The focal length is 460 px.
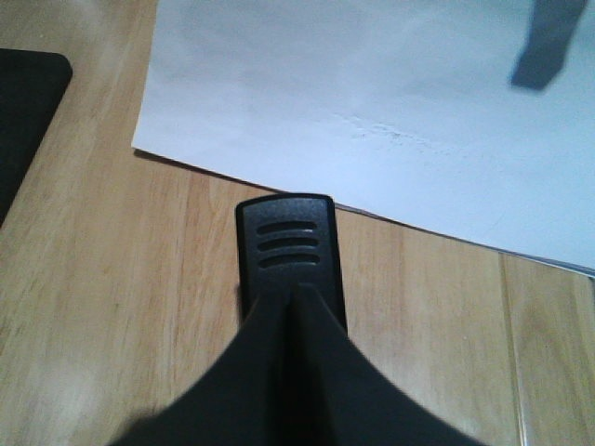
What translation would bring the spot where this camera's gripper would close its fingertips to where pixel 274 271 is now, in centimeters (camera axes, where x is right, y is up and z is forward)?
(-0.3, 1.1, 0.4)

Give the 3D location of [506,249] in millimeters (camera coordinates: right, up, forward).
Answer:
(104, -22, 217)

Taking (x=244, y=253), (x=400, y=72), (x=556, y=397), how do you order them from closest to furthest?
(x=244, y=253) < (x=556, y=397) < (x=400, y=72)

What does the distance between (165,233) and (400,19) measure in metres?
0.195

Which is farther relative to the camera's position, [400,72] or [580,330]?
[400,72]

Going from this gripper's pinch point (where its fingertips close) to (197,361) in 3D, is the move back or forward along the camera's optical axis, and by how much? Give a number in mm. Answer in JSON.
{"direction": "forward", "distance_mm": 84}

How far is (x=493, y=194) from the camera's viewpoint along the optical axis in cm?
23.0

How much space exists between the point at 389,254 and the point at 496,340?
0.059m

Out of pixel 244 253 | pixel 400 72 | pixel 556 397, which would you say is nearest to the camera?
pixel 244 253

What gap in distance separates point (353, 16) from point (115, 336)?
223mm

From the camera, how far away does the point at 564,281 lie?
0.688ft

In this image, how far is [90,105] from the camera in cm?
26.7

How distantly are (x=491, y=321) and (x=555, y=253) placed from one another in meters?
0.047

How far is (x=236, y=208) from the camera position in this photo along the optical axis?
138 millimetres

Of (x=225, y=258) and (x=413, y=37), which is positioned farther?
(x=413, y=37)

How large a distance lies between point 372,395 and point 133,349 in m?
0.165

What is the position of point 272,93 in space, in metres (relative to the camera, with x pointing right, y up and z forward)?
(-0.008, 0.064, 0.267)

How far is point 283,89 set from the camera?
26.8 cm

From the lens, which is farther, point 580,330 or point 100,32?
point 100,32

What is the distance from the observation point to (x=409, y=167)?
0.239 metres

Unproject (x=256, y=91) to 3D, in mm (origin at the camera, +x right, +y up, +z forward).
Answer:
(-18, 66, 269)

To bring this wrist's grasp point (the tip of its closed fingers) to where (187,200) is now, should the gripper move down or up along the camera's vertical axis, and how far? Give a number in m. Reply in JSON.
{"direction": "up", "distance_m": 0.032}

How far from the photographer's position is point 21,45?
28.8 cm

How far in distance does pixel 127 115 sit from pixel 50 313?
114 millimetres

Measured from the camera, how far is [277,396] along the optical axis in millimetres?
70

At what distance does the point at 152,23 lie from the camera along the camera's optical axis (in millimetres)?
299

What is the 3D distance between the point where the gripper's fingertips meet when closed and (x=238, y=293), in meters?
0.100
